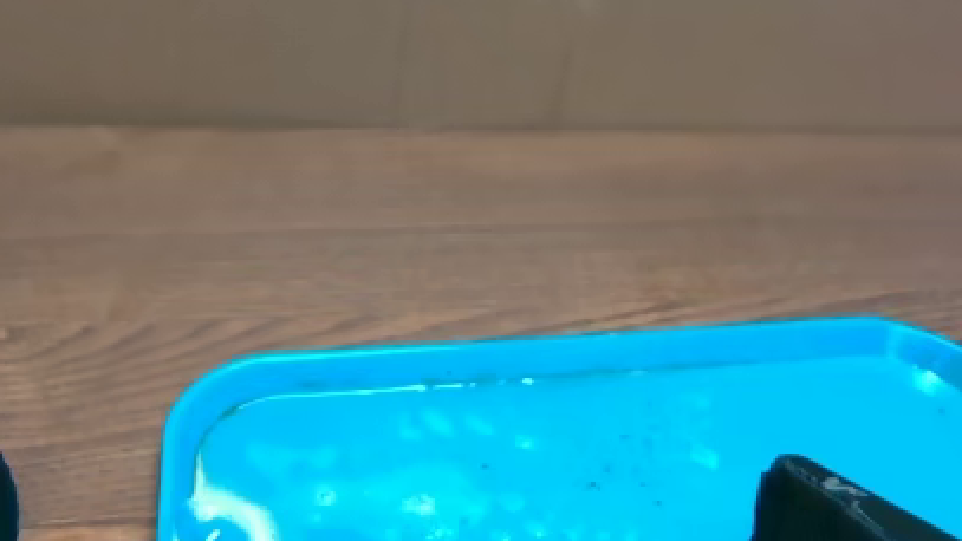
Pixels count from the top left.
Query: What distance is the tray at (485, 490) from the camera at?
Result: 12.2 inches or so.
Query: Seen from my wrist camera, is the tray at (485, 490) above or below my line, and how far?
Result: About 6.4 inches down.
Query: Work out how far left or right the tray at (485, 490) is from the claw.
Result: Approximately 1.6 inches right.
